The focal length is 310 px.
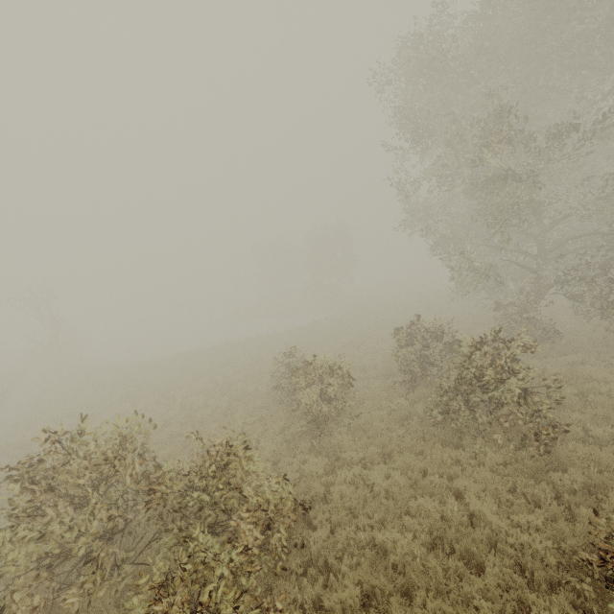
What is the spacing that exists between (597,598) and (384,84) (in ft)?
64.4

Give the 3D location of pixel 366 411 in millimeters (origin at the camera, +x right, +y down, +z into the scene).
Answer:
(2193, 3807, 11227)

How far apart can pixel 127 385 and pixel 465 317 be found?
2405 cm

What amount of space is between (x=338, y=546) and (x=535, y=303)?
14.5m

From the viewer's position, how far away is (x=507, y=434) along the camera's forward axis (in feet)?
27.1

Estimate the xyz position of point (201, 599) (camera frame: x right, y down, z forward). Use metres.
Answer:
(-1.34, 3.72, 3.91)

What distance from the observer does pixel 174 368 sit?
22.3 metres

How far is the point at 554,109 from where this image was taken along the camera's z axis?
15.6 meters

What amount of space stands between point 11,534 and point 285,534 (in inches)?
165

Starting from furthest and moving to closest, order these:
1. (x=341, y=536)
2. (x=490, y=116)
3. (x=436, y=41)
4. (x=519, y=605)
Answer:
(x=436, y=41) > (x=490, y=116) > (x=341, y=536) > (x=519, y=605)

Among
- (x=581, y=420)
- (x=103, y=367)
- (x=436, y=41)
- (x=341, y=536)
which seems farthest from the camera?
(x=103, y=367)

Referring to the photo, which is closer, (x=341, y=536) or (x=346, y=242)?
(x=341, y=536)

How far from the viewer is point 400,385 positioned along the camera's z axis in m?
13.1

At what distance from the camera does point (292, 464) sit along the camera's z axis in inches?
369

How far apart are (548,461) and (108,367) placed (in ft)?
97.6

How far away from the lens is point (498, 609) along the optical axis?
462 cm

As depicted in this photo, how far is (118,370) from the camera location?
80.8ft

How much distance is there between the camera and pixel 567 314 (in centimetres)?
1916

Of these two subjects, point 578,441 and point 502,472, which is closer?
point 502,472

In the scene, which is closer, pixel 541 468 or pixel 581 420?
pixel 541 468

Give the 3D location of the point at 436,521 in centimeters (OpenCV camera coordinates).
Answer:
(249, 411, 589)
